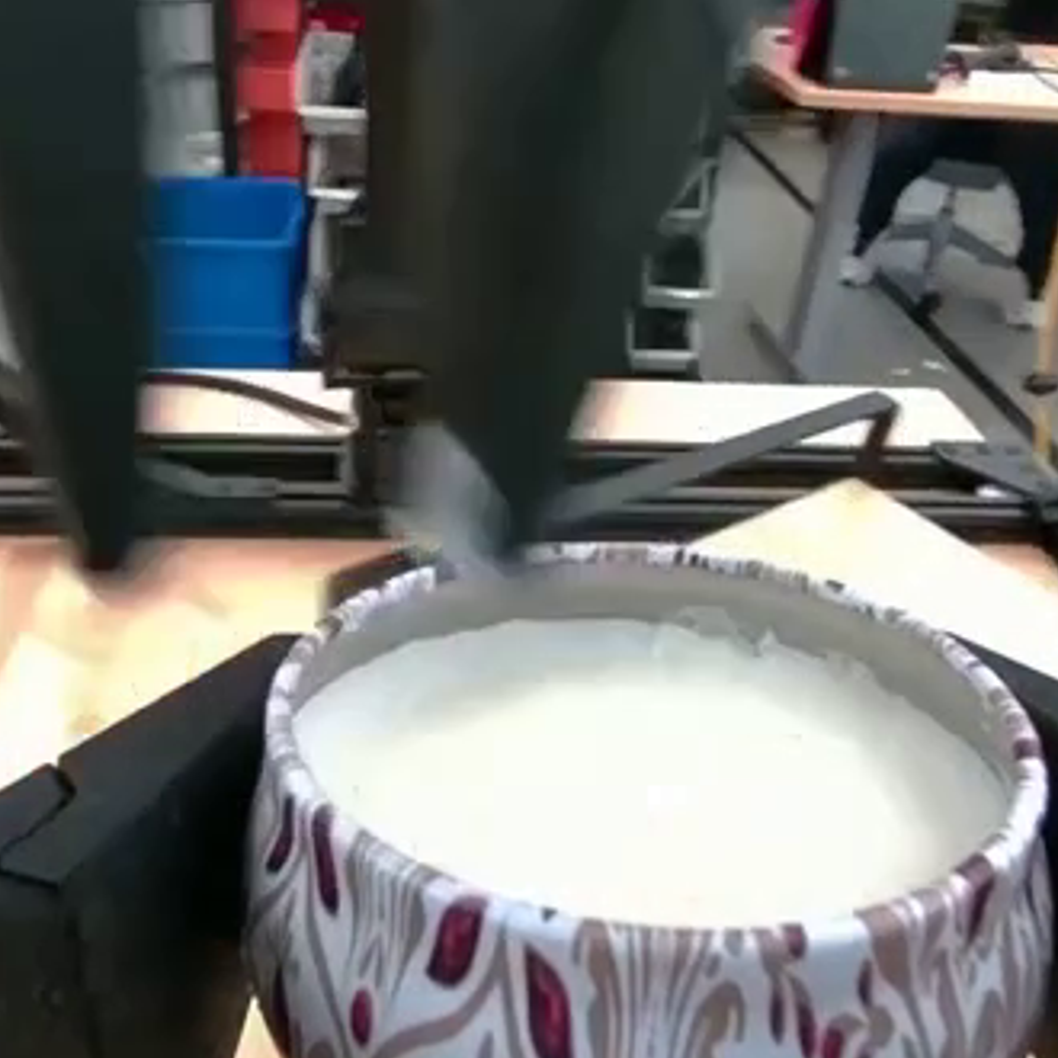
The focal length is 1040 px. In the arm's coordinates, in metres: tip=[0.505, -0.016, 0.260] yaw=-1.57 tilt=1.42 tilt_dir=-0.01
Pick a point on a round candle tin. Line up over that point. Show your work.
Round candle tin: pixel (649, 780)
Where the gripper would land: (598, 674)
Offset right in the picture ≈ 0.002 m
Offset up in the picture ≈ -0.023 m
Picture right, in the arm's axes = (cos(yaw), sin(yaw)) = (cos(-1.57), sin(-1.57)) = (0.001, -1.000)
Picture up, in the arm's axes = (-sin(yaw), cos(yaw)) = (1.000, 0.001)
Move = offset right × picture right + offset up × picture up = 0.002 × (0.001, -1.000) + (-0.023) × (1.000, 0.001) = (-0.023, -0.002) m
Target = tip + move = (0.505, -0.016) + (-0.023, -0.002) = (0.482, -0.018) m
Length of the move = √((-0.023)² + (-0.002)²) = 0.023 m
Lined up already (within 0.02 m)? 0.023 ≥ 0.02, so no
